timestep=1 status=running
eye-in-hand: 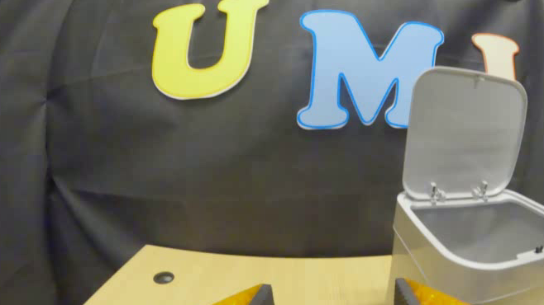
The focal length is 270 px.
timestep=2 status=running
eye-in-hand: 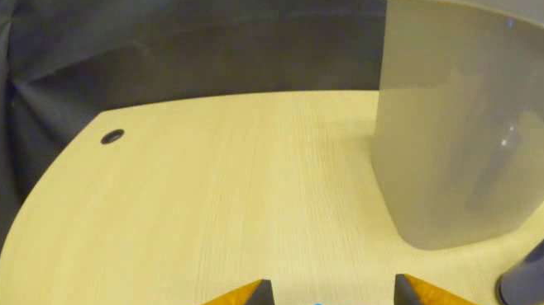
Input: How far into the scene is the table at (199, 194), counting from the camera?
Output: The camera sees the table at (199, 194) at a depth of 0.317 m.
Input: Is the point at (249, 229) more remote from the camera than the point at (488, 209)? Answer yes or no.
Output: Yes.
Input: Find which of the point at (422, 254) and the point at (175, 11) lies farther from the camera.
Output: Of the two, the point at (422, 254) and the point at (175, 11), the farther is the point at (175, 11).
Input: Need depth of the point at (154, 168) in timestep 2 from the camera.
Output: The point at (154, 168) in timestep 2 sits 0.370 m from the camera.
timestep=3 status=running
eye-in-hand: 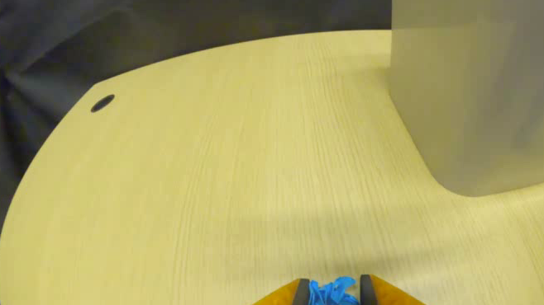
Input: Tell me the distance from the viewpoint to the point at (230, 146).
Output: Seen from the camera, the point at (230, 146) lies at a depth of 0.247 m.
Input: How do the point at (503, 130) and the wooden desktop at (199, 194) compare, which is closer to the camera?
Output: The nearer to the camera, of the point at (503, 130) and the wooden desktop at (199, 194), is the point at (503, 130).
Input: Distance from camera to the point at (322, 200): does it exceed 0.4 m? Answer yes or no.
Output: No.
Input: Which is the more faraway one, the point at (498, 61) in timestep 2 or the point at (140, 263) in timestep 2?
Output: Comparing how far the point at (498, 61) in timestep 2 and the point at (140, 263) in timestep 2 are from the camera, the farther is the point at (140, 263) in timestep 2.
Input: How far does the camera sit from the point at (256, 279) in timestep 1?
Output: The point at (256, 279) in timestep 1 is at a depth of 0.599 m.
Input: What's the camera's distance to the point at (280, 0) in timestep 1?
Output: The point at (280, 0) in timestep 1 appears at a camera distance of 0.577 m.
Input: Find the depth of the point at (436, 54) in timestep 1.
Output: Measured from the camera, the point at (436, 54) in timestep 1 is 0.534 m away.
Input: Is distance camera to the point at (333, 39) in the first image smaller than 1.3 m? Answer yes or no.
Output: Yes.
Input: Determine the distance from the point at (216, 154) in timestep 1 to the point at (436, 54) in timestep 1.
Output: The straight-line distance between the point at (216, 154) in timestep 1 and the point at (436, 54) in timestep 1 is 0.629 m.
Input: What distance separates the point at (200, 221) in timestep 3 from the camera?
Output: The camera sees the point at (200, 221) in timestep 3 at a depth of 0.194 m.
